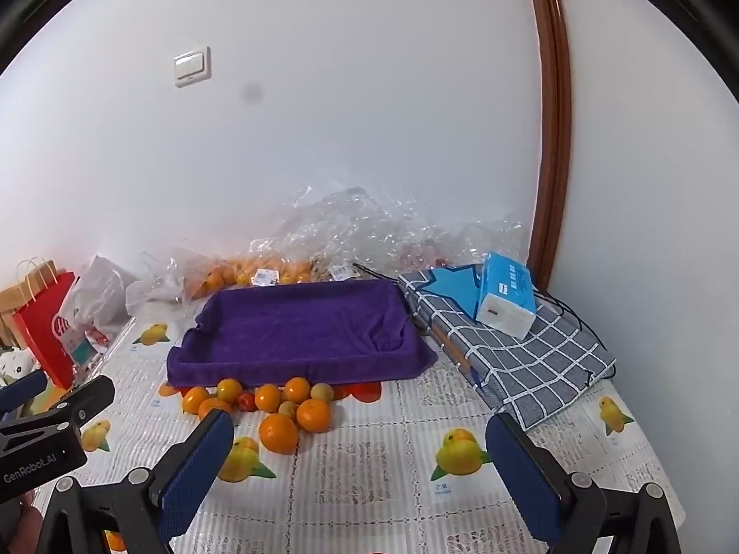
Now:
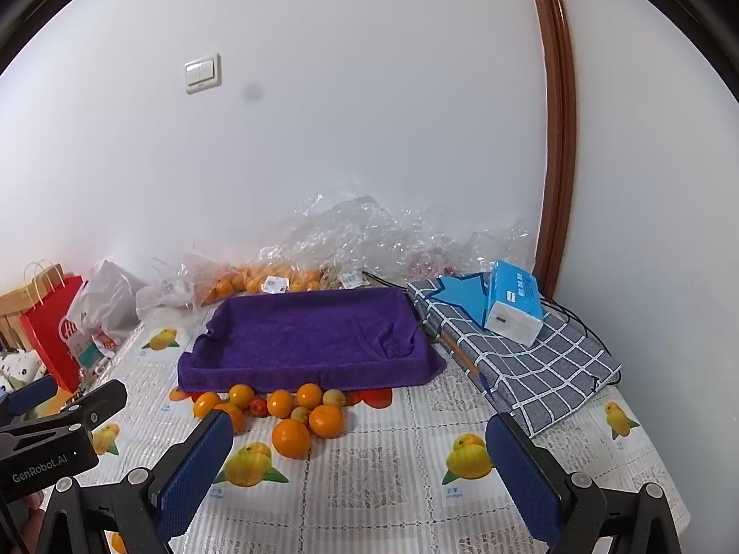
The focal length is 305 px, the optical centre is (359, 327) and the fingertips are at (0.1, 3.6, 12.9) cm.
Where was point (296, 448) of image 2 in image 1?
[284, 443]
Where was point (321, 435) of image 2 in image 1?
[309, 430]
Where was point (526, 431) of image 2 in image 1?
[521, 428]
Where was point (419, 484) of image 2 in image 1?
[408, 480]
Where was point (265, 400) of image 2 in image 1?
[253, 394]
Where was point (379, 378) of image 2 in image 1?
[368, 372]
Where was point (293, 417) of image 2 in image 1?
[281, 411]
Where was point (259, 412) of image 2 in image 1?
[247, 407]
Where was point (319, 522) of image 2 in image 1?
[306, 518]
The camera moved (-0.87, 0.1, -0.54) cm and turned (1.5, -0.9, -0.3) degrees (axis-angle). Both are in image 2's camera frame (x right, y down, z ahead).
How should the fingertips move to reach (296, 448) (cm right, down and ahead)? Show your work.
Match in image 1: (284, 443)
Lens distortion: small
Corrected for the turn = (284, 443) rotated by (-1.5, 0.9, 0.3) degrees = (288, 451)
Disparity in x = 288 - 296 = -8 px, too small to triangulate
Depth by eye ≈ 29.9 cm
Right of the camera ≈ -6.6 cm
Down from the camera ≈ 12.8 cm
Offset = (right, down, depth) - fingertips = (-6.6, 12.8, 29.9) - (0.1, 3.6, 12.9) = (-6.7, 9.2, 17.0) cm
Between the fingers? no
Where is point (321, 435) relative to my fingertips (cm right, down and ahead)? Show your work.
Match in image 1: (309, 430)
Lens distortion: small
Corrected for the turn = (309, 430) rotated by (-1.5, 0.9, 0.3) degrees = (313, 438)
Disparity in x = 313 - 321 = -8 px, too small to triangulate
Depth by eye ≈ 32.6 cm
Right of the camera ≈ -4.3 cm
Down from the camera ≈ 12.2 cm
Offset = (right, down, depth) - fingertips = (-4.3, 12.2, 32.6) - (0.1, 3.6, 12.9) = (-4.4, 8.6, 19.7) cm
Between the fingers? no
